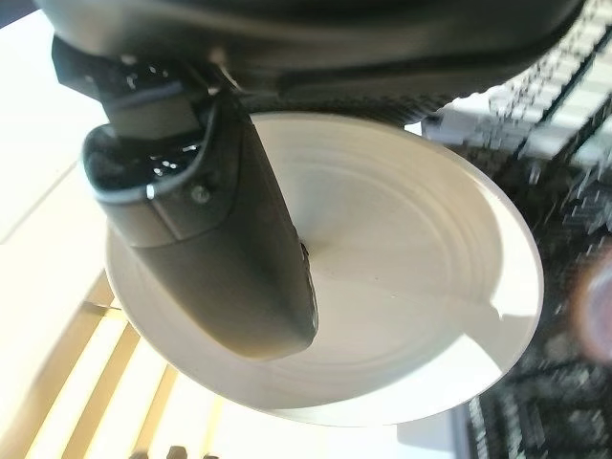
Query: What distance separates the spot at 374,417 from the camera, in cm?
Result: 15.9 cm
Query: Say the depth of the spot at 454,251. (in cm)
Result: 12.9 cm
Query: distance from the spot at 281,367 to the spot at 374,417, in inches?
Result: 2.3 in
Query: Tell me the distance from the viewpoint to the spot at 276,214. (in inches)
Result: 2.6 in
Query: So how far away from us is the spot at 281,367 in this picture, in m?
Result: 0.173 m
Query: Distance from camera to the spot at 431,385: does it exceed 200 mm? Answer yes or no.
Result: No
